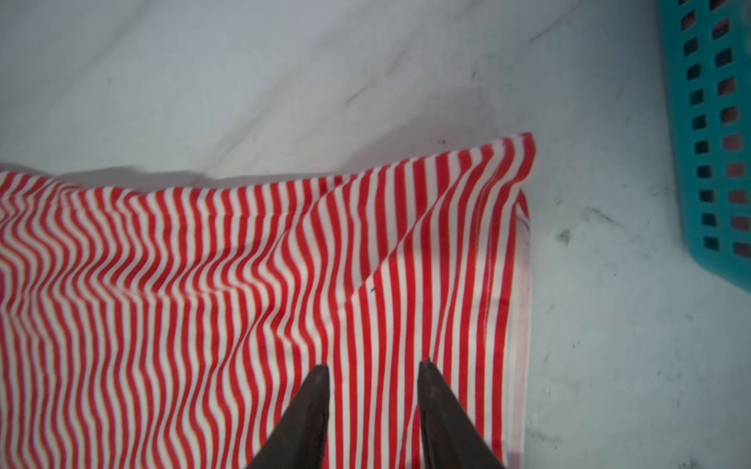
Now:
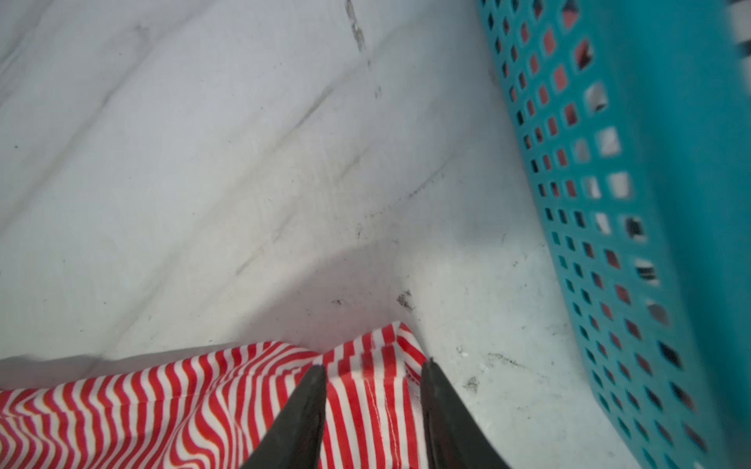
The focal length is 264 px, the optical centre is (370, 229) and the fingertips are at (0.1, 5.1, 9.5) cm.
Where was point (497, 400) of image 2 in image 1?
[586, 255]
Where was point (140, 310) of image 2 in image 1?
[245, 131]
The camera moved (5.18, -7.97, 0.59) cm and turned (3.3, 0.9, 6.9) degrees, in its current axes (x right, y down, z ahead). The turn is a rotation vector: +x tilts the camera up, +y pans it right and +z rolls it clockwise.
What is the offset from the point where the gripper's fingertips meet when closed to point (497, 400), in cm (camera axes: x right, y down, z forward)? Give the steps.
Match in image 1: (586, 255)
Lens distortion: small
Without the rotation = (586, 255) rotated by (-3.3, -0.9, -6.9) degrees = (583, 244)
Shift in y = 244 - 400 = -156 px
Pixels from centre = 244 - 229 = 15 px
Depth = (focal length * move down - pixels from centre * move ahead) / shift = (264 * (-7.97) - 15 * 0.59) / (-156) = (-2104.08 - 8.85) / (-156) = -2112.93 / (-156) = 13.5 cm
Right of the camera: about 6.5 cm
Down from the camera: about 8.2 cm
Offset = (right, down, depth) - fingertips = (6.5, 8.2, 13.5) - (0.1, 5.1, 9.5) = (6.4, 3.1, 4.0) cm
Between the fingers? no
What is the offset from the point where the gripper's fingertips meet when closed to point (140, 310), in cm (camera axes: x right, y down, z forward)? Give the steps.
Match in image 1: (245, 131)
Lens distortion: small, but non-square pixels can throw off triangulation
Depth: about 15.3 cm
Right of the camera: about -13.4 cm
Down from the camera: about 4.4 cm
Offset = (right, down, depth) - fingertips = (-13.4, 4.4, 15.3) - (0.1, 5.1, 9.5) = (-13.5, -0.7, 5.8) cm
Between the fingers? no
